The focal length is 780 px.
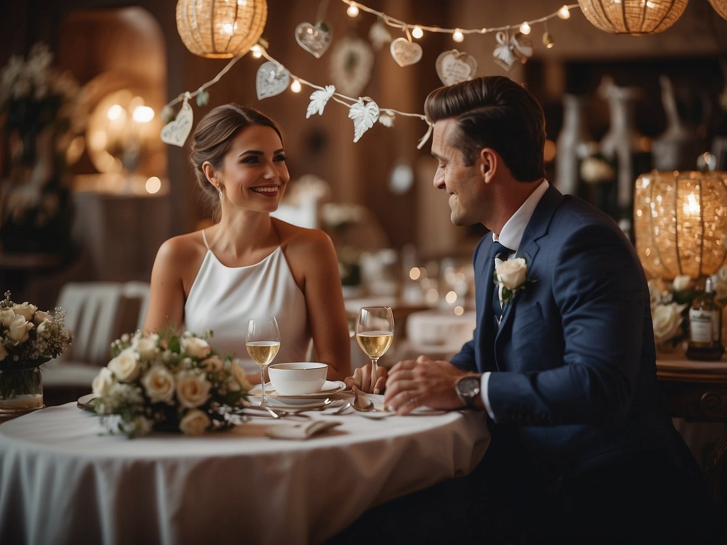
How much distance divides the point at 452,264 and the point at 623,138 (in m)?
3.57

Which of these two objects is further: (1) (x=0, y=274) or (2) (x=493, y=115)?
(1) (x=0, y=274)

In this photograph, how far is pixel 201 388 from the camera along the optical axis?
1.67m

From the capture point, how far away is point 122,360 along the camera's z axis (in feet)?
5.46

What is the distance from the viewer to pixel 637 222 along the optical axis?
3053 mm

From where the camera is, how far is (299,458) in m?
1.58

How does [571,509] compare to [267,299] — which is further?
[267,299]

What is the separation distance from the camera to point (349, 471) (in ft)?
5.35

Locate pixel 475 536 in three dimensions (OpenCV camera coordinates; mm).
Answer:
(293, 691, 2037)

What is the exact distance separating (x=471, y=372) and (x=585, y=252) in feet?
1.51

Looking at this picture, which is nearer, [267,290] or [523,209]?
[523,209]

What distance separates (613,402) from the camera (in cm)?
180

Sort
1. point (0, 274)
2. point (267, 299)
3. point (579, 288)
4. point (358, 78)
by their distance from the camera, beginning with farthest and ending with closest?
point (358, 78), point (0, 274), point (267, 299), point (579, 288)

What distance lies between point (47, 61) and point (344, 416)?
18.1 ft

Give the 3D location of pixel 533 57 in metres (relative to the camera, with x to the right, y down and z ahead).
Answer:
(2.08, -2.64, 9.58)

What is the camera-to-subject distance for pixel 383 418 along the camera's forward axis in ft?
6.10

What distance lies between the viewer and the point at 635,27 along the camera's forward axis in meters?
2.50

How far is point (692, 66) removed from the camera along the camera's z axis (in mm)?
9906

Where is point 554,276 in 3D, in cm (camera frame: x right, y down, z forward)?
(47, 1, 193)

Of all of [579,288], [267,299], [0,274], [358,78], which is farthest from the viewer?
[358,78]

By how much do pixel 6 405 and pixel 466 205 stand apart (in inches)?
55.8

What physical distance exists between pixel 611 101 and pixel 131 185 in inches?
194

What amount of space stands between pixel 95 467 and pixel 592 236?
1.25 m
